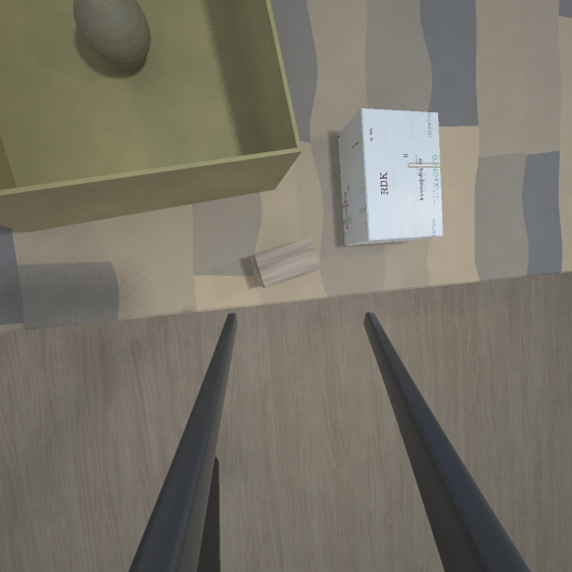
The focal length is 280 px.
Not the pixel distance, the real one: how far is the ball at (113, 30) from the block at (285, 264) in mm? Answer in a sentence. The distance from the ball at (113, 30) to the block at (285, 264) is 165 mm.
Which lies at a shorter distance from the camera: the box at (390, 177) or pixel (496, 205)? Answer in a sentence. Of the box at (390, 177) and pixel (496, 205), the shallower in depth is the box at (390, 177).
Judging from the image, how far is the box at (390, 177) from the bin at (140, 112) in mm? Answer in a sentence. The segment joining the box at (390, 177) and the bin at (140, 112) has a length of 180 mm.
Looking at this photo, what's the depth of the bin at (140, 112) in mm? Answer in a sentence. Measured from the camera, the bin at (140, 112) is 195 mm away.
How much more distant from the viewpoint is pixel (519, 18) than pixel (154, 1) in mm? Answer in a sentence. How much farther pixel (519, 18) is than pixel (154, 1) from the camera: 76 mm.
Report the depth value at the block at (285, 264). In mm, please. Answer in a sentence. The camera depth at the block at (285, 264) is 199 mm.
camera to the ball at (113, 30) distance pls
In mm, please. Answer in a sentence. The distance between the lens and the ball at (113, 30) is 159 mm.
